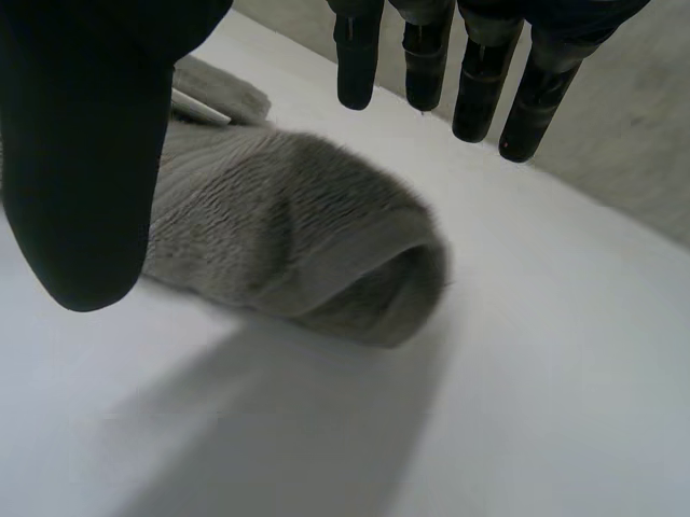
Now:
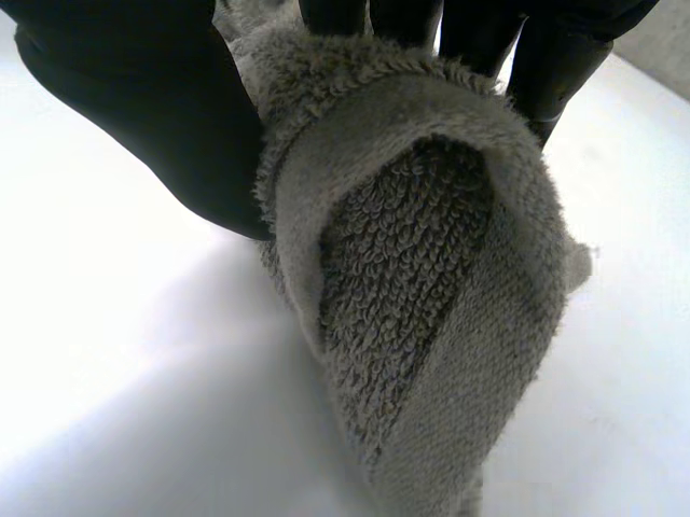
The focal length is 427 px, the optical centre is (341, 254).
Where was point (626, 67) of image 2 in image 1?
[387, 93]
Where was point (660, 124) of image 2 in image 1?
[416, 137]
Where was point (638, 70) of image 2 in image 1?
[398, 95]
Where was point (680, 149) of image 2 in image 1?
[434, 155]
